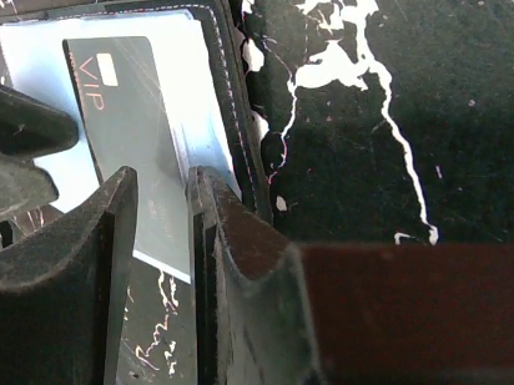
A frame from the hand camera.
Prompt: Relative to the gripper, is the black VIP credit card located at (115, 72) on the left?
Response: yes

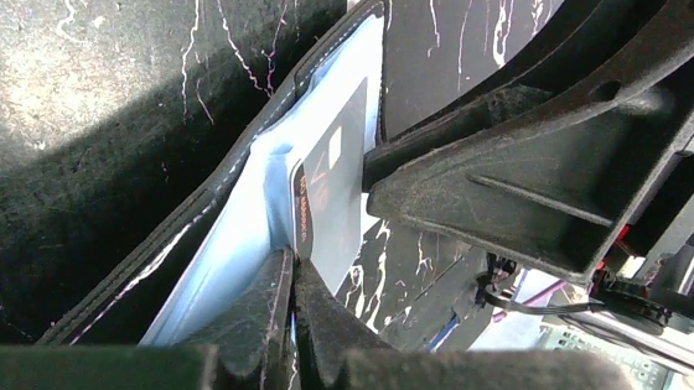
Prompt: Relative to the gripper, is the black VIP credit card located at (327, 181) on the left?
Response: no

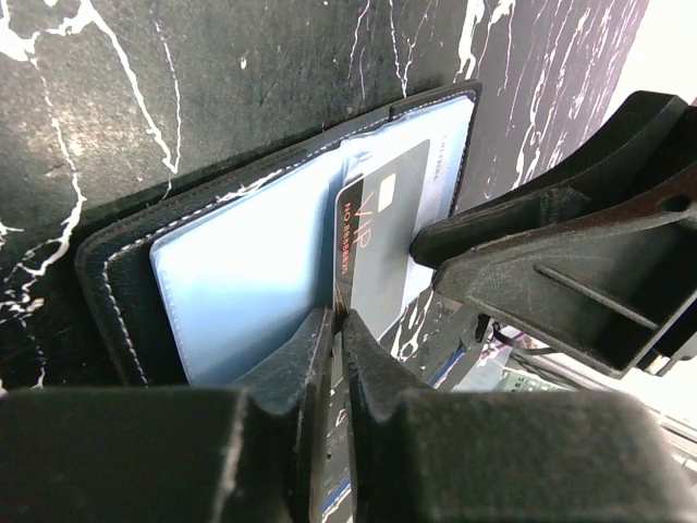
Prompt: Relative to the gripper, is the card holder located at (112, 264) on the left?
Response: yes

